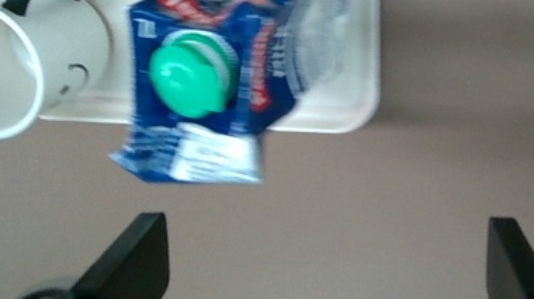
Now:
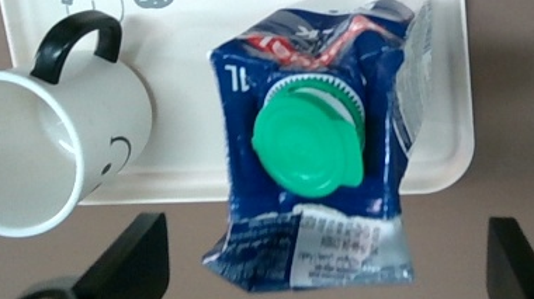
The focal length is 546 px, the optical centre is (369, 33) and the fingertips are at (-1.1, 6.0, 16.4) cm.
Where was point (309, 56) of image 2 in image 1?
[211, 15]
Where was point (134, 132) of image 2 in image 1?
[91, 61]
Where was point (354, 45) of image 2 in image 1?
[234, 11]
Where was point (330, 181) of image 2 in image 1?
[201, 108]
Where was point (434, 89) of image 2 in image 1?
[350, 46]
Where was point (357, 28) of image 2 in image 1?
out of view
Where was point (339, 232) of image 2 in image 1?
[210, 144]
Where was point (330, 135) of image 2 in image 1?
[200, 75]
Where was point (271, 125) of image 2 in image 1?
[161, 65]
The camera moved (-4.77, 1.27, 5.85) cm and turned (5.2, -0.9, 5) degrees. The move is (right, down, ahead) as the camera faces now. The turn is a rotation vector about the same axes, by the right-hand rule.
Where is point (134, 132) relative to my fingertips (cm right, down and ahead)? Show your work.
In image 1: (91, 61)
Lens distortion: small
With the camera's turn undone = (91, 61) rotated by (-5.2, 0.9, -5) degrees = (104, 135)
Parallax in x = 104 - 134 = -30 px
Pixels from centre = 104 - 369 = -265 px
Depth = (focal length · move right - pixels from centre · move ahead) / parallax = (546 · (-4.77) - (-265) · 5.85) / (-30) = (-2604.42 - (-1550.25)) / (-30) = -1054.17 / (-30) = 35.1 cm
Right of the camera = (x - centre x) · depth / focal length = (134 - 369) · 35.1 / 546 = -15.1 cm
Down from the camera = (y - centre y) · depth / focal length = (132 - 33) · 35.1 / 546 = 6.4 cm
Offset = (right, down, depth) - fingertips = (-15.1, 6.4, 35.1) - (-1.1, 6.0, 16.4) = (-14.0, 0.4, 18.7) cm
Would closing now pinch that exact spot? no
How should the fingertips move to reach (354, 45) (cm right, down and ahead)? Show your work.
In image 1: (234, 11)
Lens distortion: small
With the camera's turn undone = (234, 11) rotated by (-5.2, 0.9, -5) degrees = (244, 72)
Parallax in x = 244 - 354 = -110 px
Pixels from centre = 244 - 369 = -125 px
Depth = (focal length · move right - pixels from centre · move ahead) / parallax = (546 · (-4.77) - (-125) · 5.85) / (-110) = (-2604.42 - (-731.25)) / (-110) = -1873.17 / (-110) = 17.0 cm
Right of the camera = (x - centre x) · depth / focal length = (354 - 369) · 17.0 / 546 = -0.5 cm
Down from the camera = (y - centre y) · depth / focal length = (45 - 33) · 17.0 / 546 = 0.4 cm
Offset = (right, down, depth) - fingertips = (-0.5, 0.4, 17.0) - (-1.1, 6.0, 16.4) = (0.6, -5.6, 0.6) cm
Would closing now pinch that exact spot? no
